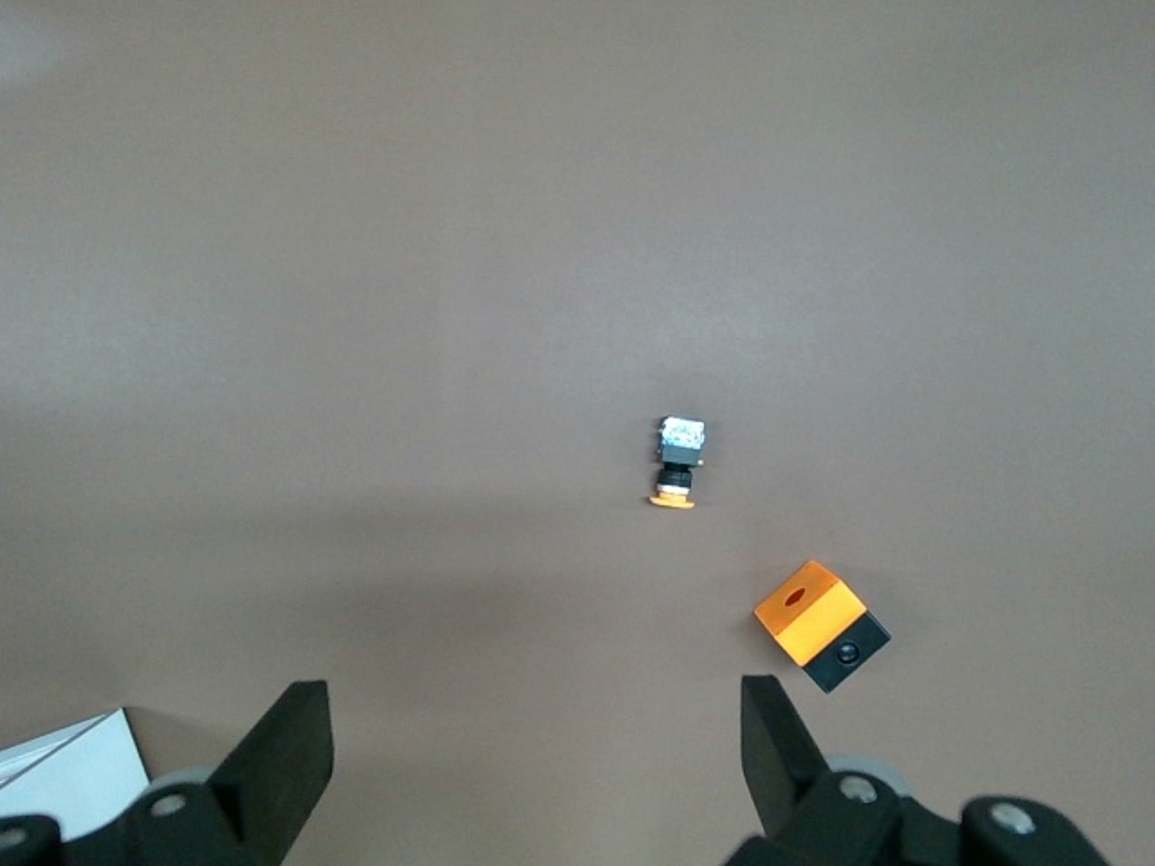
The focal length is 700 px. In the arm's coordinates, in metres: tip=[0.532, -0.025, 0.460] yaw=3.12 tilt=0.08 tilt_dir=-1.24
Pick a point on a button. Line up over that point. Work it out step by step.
Button: pixel (679, 462)
Where the gripper would land: (579, 481)
Error right in the image ≈ 0.086 m
Error up in the image ≈ 0.019 m
Image right, in the arm's axes = (cos(yaw), sin(yaw)) = (cos(3.12), sin(3.12)) = (-1.000, 0.022)
Image up, in the arm's axes = (-sin(yaw), cos(yaw)) = (-0.022, -1.000)
Move = error right × image right + error up × image up = 0.086 × (-1.000, 0.022) + 0.019 × (-0.022, -1.000) = (-0.086, -0.017) m
Target = tip + move = (0.532, -0.025) + (-0.086, -0.017) = (0.446, -0.042) m
Length of the move = √((-0.086)² + (-0.017)²) = 0.088 m
Lined up already (within 0.02 m)? 0.088 ≥ 0.02, so no
